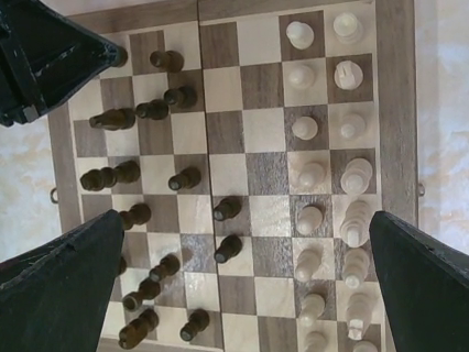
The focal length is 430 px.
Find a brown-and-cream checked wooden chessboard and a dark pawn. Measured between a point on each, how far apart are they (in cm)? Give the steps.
Brown-and-cream checked wooden chessboard: pixel (233, 135), depth ≈ 31.0 cm
Dark pawn: pixel (197, 322), depth ≈ 32.6 cm
Gap in the image plane ≈ 14.4 cm
Depth gap = 32.6 - 31.0 = 1.6 cm
Total distance = sqrt(gap in the image plane^2 + depth gap^2) = sqrt(14.4^2 + 1.6^2) = 14.5 cm
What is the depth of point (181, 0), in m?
0.309
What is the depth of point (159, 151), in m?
0.330
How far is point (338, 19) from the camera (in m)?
0.249
